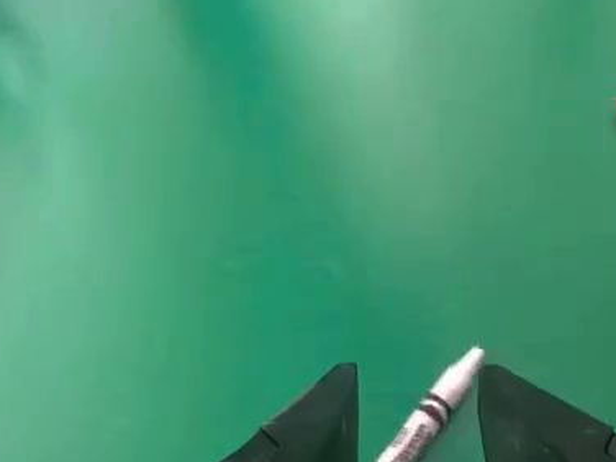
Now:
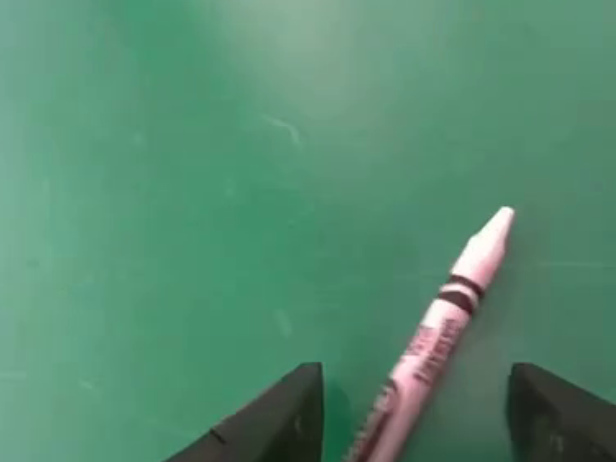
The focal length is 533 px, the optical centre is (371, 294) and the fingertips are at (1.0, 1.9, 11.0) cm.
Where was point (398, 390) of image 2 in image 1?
out of view
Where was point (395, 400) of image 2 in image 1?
out of view
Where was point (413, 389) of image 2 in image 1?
out of view
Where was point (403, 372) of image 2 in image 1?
[384, 458]
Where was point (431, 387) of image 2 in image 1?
out of view
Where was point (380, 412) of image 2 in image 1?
out of view
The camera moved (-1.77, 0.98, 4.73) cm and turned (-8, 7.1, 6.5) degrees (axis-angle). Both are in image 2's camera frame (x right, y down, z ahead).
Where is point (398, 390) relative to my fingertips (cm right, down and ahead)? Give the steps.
Match in image 1: out of view, so can't triangulate
Depth ≈ 10.5 cm
Right of the camera = (x - centre x) · depth / focal length = (398 - 371) · 10.5 / 533 = 0.5 cm
Down from the camera = (y - centre y) · depth / focal length = (390 - 294) · 10.5 / 533 = 1.9 cm
Offset = (right, down, depth) - fingertips = (0.5, 1.9, 10.5) - (1.0, 1.9, 11.0) = (-0.5, 0.0, -0.5) cm
Between the fingers? yes
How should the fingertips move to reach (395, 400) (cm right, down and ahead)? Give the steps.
Match in image 1: out of view, so can't triangulate
Depth ≈ 10.4 cm
Right of the camera = (x - centre x) · depth / focal length = (395 - 371) · 10.4 / 533 = 0.5 cm
Down from the camera = (y - centre y) · depth / focal length = (400 - 294) · 10.4 / 533 = 2.1 cm
Offset = (right, down, depth) - fingertips = (0.5, 2.1, 10.4) - (1.0, 1.9, 11.0) = (-0.5, 0.2, -0.6) cm
Between the fingers? yes
